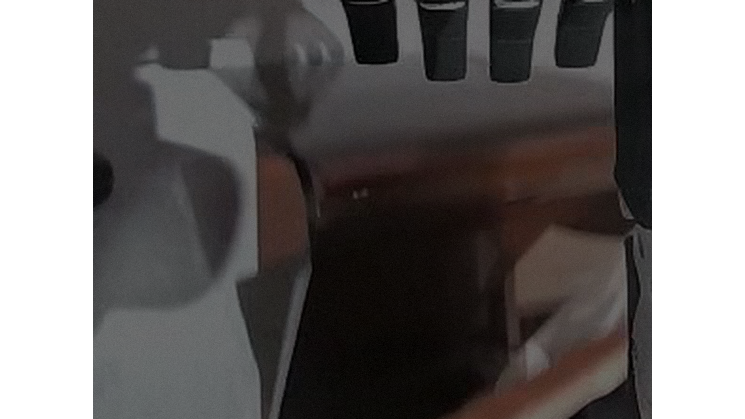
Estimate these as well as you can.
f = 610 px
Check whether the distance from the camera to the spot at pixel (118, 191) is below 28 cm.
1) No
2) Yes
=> 1)
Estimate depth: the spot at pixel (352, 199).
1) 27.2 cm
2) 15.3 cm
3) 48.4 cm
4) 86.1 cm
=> 1)
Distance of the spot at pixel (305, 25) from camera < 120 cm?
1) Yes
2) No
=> 1)
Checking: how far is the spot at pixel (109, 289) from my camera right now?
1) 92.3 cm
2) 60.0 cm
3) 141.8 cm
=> 2)
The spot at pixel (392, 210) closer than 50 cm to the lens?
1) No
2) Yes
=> 2)
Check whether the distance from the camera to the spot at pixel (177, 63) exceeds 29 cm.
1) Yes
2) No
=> 1)
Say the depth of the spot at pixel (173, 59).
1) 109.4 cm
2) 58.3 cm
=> 2)
